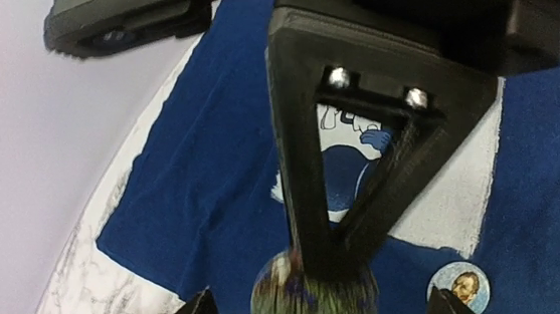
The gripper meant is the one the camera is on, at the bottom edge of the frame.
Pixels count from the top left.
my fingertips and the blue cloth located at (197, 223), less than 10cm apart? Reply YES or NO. NO
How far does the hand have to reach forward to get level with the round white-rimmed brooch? 8.1cm
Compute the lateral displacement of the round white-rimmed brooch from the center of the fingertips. right by 9.5cm
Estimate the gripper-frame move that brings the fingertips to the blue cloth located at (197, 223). left by 12.7cm, down by 13.3cm and forward by 19.7cm
